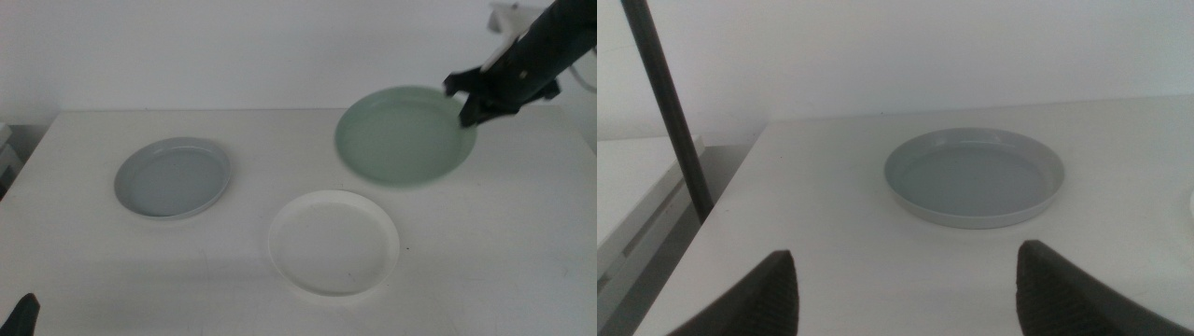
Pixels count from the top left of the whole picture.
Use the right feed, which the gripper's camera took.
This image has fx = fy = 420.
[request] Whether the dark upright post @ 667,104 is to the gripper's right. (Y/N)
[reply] N
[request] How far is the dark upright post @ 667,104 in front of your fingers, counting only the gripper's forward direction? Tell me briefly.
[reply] Around 11.5 in to go.
